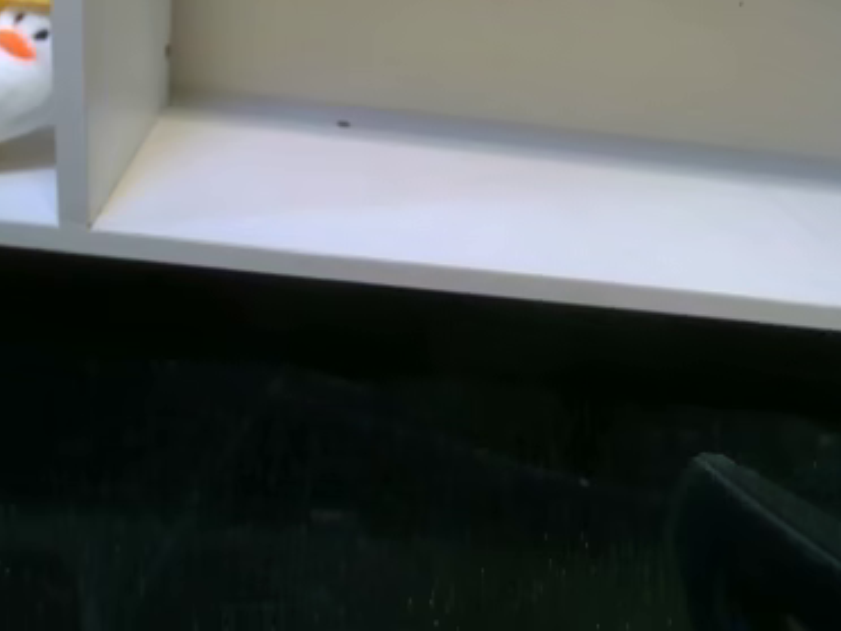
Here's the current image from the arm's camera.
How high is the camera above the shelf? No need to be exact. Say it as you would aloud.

Sixteen centimetres

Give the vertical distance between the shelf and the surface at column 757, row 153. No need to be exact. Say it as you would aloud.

Zero centimetres

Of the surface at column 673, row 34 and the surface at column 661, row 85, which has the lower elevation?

The surface at column 661, row 85

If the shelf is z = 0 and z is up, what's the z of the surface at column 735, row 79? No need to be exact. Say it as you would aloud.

Five centimetres

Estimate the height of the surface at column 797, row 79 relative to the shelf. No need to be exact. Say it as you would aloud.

Five centimetres

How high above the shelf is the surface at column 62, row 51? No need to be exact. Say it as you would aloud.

Seven centimetres

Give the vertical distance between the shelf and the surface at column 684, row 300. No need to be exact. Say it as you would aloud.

Zero centimetres

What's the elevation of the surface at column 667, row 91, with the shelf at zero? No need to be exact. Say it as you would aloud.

Three centimetres

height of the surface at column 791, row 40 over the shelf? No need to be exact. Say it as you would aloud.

Eight centimetres

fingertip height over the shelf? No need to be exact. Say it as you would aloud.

Eight centimetres

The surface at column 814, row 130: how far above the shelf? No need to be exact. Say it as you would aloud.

Two centimetres

